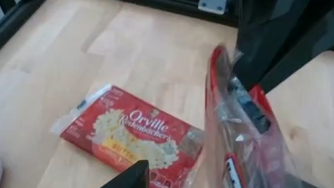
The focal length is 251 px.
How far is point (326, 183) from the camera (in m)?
0.326
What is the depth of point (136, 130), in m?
0.320
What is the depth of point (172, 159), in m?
0.301
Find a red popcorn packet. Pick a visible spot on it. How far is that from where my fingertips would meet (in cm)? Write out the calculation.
Where the fingertips would meet: at (198, 168), depth ≈ 11.0 cm
Red popcorn packet: at (131, 138), depth ≈ 30.9 cm
Ahead = object depth - fingertip depth = 30.9 - 11.0 = 19.9 cm
Right of the fingertips ≈ -6.5 cm
Down from the fingertips ≈ -0.3 cm
Distance = √(ahead² + right² + down²) = √(19.9² + (-6.5)² + (-0.3)²) = 20.9 cm
